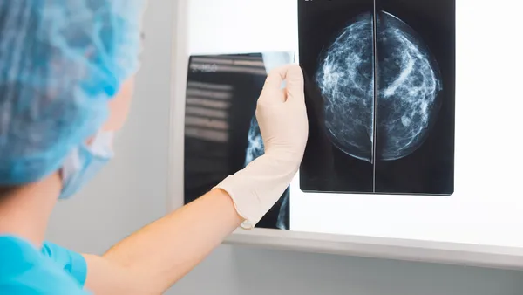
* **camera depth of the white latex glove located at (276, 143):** 98 centimeters
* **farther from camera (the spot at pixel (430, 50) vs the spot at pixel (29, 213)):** the spot at pixel (430, 50)
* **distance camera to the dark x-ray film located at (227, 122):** 105 centimeters
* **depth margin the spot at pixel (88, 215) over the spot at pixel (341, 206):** 22 centimeters
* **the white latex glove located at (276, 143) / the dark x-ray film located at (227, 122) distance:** 9 centimeters
